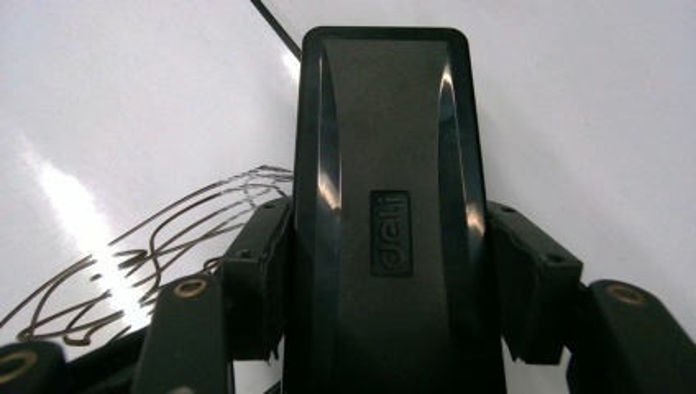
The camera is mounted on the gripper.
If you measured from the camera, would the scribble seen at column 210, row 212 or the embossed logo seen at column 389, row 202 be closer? embossed logo
